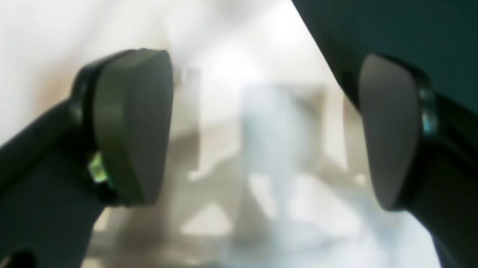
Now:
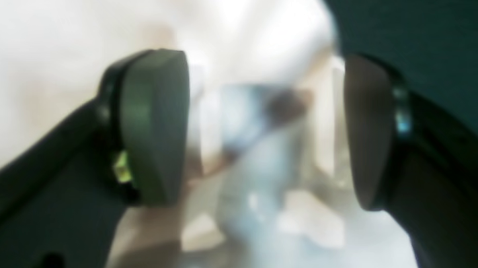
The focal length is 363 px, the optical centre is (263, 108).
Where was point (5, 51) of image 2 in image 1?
out of view
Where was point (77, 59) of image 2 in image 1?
out of view
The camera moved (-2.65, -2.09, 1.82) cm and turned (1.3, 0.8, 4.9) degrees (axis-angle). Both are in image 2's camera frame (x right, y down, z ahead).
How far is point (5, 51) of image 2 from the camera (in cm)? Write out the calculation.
Match in image 1: out of view, so can't triangulate
Estimated depth ≈ 14.1 cm
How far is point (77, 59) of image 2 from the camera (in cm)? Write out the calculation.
Match in image 1: out of view, so can't triangulate
Estimated depth ≈ 14.2 cm
